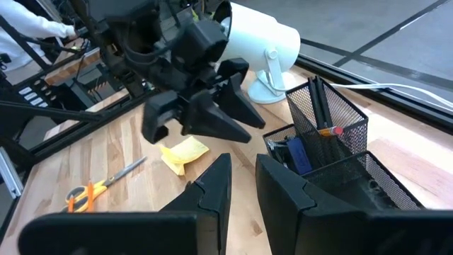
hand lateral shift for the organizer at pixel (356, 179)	right 0.155 m
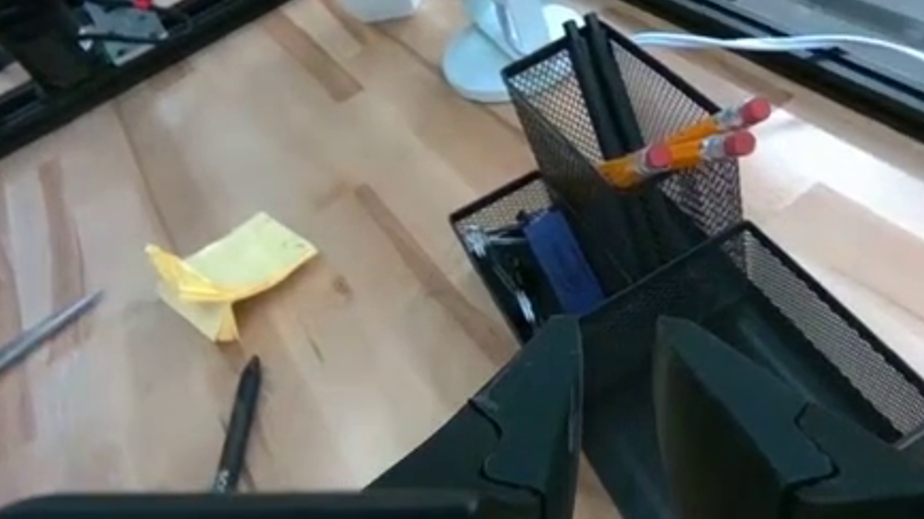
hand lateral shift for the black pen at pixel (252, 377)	left 0.168 m
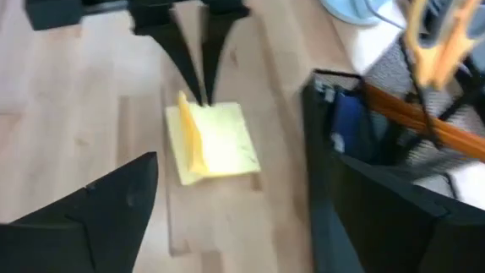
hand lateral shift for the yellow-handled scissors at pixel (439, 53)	right 0.157 m
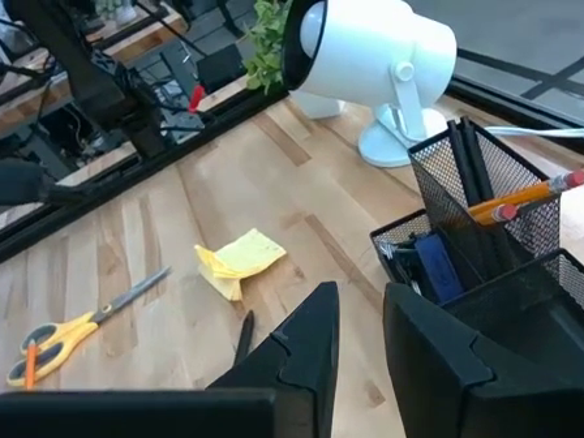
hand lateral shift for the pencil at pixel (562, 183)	right 0.098 m
